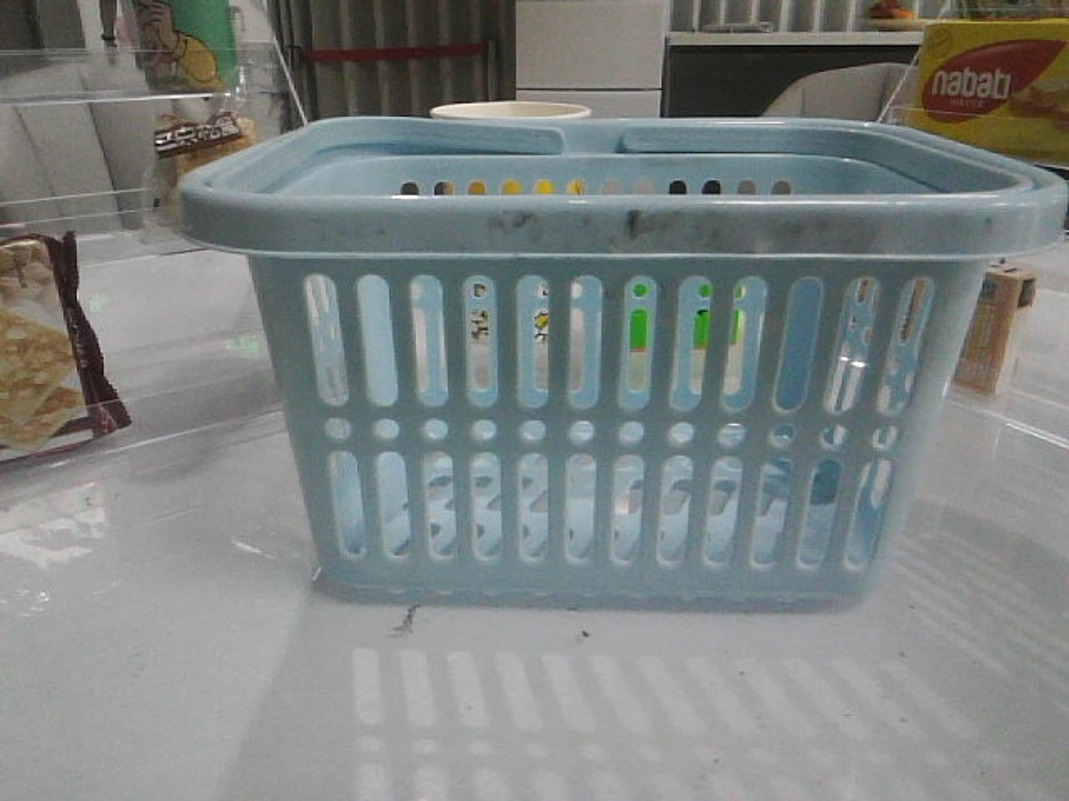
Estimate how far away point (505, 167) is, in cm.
46.5
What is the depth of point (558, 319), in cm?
29.6
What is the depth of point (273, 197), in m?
0.263
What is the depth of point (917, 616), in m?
0.356
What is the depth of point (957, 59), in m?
0.607
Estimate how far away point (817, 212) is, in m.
0.257
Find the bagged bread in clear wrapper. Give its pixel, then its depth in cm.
(184, 144), 54.3 cm
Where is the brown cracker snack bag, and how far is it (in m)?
(55, 386), 0.471 m
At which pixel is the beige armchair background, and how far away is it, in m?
(871, 94), 1.630 m
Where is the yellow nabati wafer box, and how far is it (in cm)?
(1001, 87), 58.8 cm
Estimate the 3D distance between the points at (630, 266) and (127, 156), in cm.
162.6
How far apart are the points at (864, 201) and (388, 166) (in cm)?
28.8
